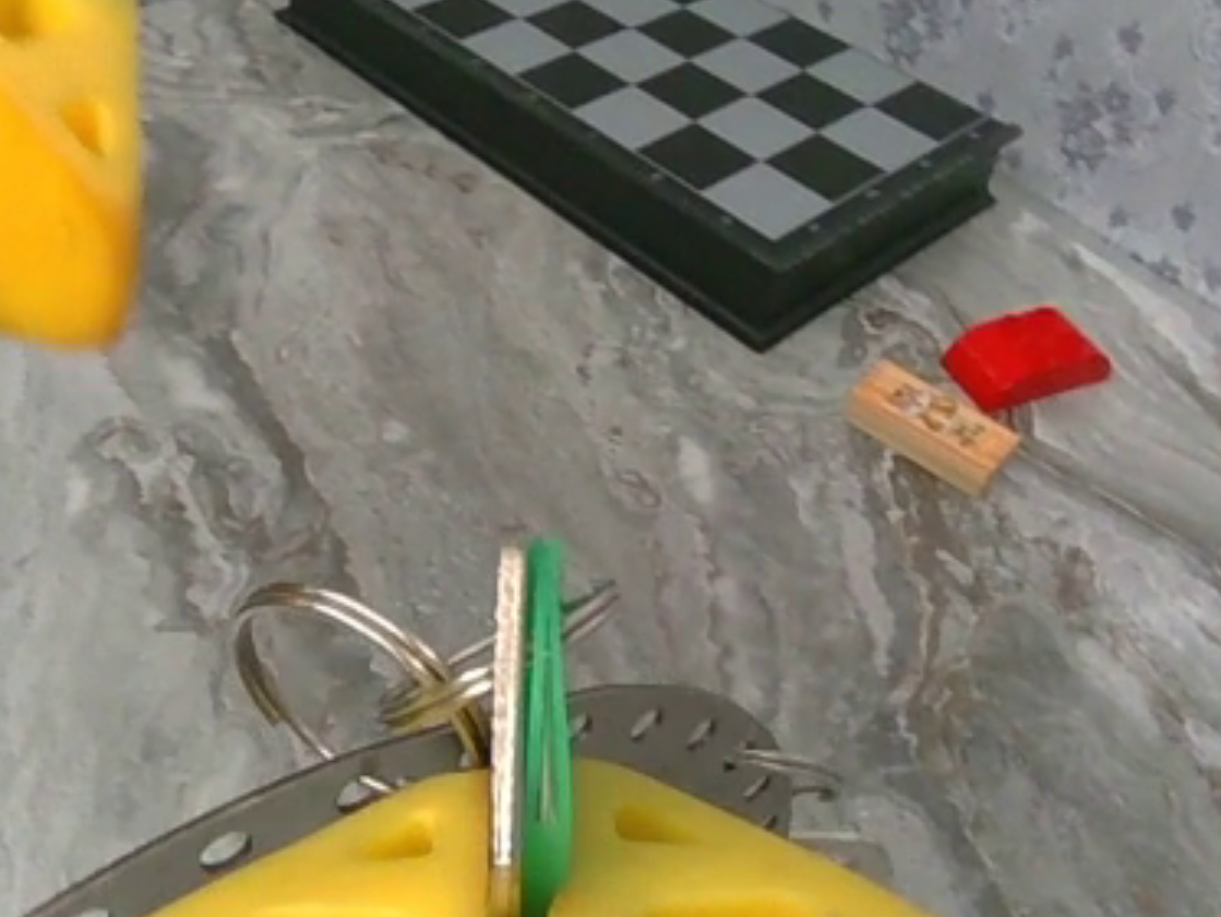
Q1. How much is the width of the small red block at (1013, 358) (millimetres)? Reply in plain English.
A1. Approximately 35 mm.

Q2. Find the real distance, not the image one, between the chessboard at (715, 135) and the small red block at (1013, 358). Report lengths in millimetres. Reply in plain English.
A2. Just about 162 mm.

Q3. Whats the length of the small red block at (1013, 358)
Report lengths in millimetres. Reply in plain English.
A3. Approximately 59 mm.

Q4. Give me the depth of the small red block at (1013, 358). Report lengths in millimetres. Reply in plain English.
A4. 508 mm from the camera.

